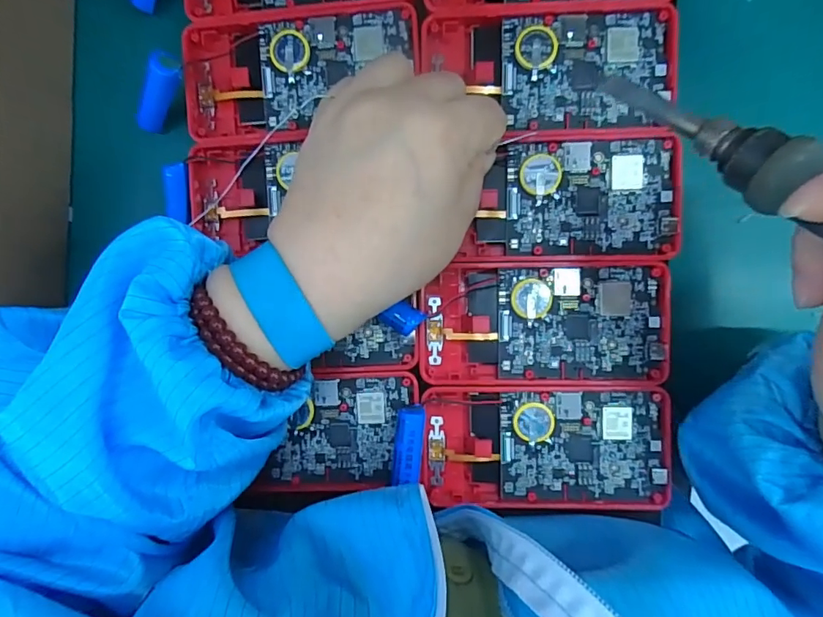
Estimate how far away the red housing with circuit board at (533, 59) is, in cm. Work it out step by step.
Endpoints: (421, 67), (678, 54)
Physical span ≈ 12.9 cm
Span in pixels = √((678 - 421)² + (67 - 54)²) = 257 px
Focal length ≈ 500 px
Depth = focal length × physical span / span in pixels = 500 × 12.9 / 257 = 25.1 cm
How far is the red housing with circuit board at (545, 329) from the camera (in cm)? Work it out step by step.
Endpoints: (421, 325), (670, 325)
Physical span ≈ 12.8 cm
Span in pixels = 670 - 421 = 249 px
Depth = focal length × physical span / span in pixels = 500 × 12.8 / 249 = 25.7 cm
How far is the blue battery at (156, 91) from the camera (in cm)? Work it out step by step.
Endpoints: (167, 53), (150, 132)
Physical span ≈ 4.3 cm
Span in pixels = √((167 - 150)² + (132 - 53)²) = 81 px
Depth = focal length × physical span / span in pixels = 500 × 4.3 / 81 = 26.5 cm
